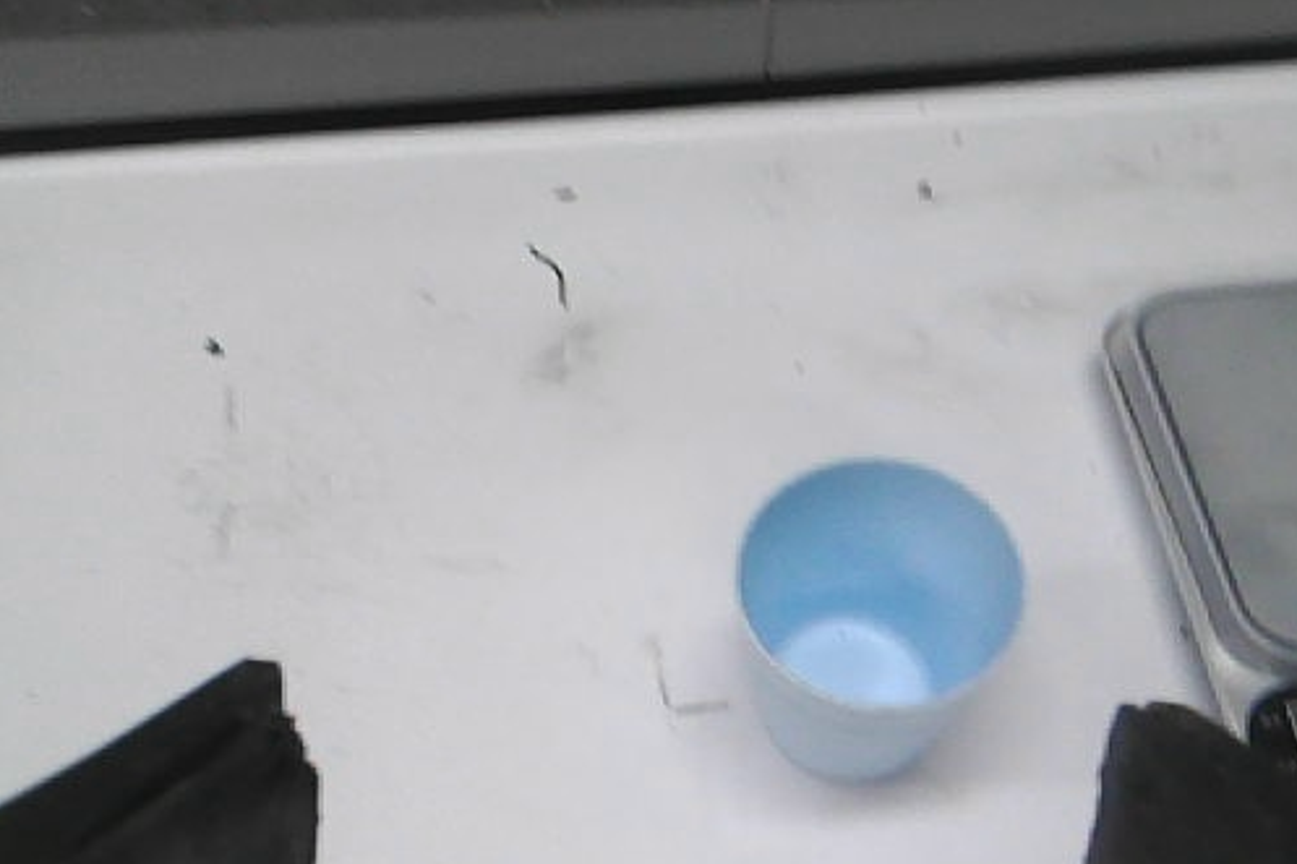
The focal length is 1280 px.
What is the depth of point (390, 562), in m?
0.422
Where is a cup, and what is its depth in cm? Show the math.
Location: (880, 575)
Opposite edges: (880, 460), (880, 776)
Size in pixels = 776 - 460 = 316 px
True size ~ 9.2 cm
Distance from the camera = focal length * true size / size in pixels = 1280 * 9.2 / 316 = 37.3 cm
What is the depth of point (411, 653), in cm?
40.4
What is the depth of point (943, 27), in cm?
53.3
